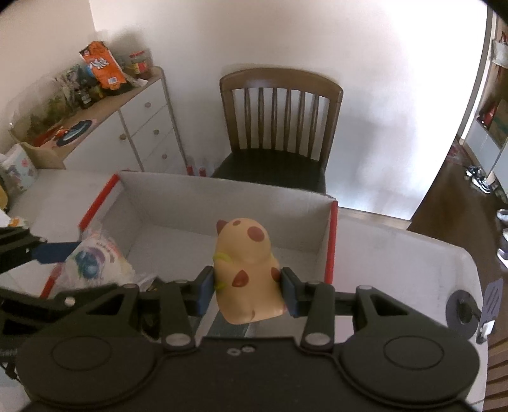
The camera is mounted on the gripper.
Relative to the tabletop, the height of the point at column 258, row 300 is 16.2 cm.
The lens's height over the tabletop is 29.0 cm.
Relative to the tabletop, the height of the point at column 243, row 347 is 22.6 cm.
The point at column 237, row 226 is 17.1 cm above the tabletop.
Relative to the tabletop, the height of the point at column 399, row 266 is 0.0 cm.
